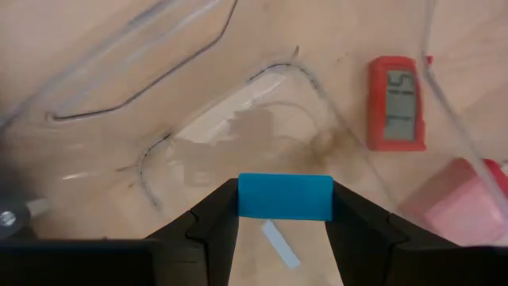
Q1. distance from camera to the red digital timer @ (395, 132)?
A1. I'd say 6.8 inches.

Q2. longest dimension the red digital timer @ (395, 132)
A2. Estimated 2.5 inches.

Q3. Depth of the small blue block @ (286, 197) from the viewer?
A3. The camera is 3.7 inches from the small blue block @ (286, 197).

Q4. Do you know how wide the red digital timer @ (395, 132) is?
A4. Looks like 1.4 inches.

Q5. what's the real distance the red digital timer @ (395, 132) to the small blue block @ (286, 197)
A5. Just about 4.7 inches.

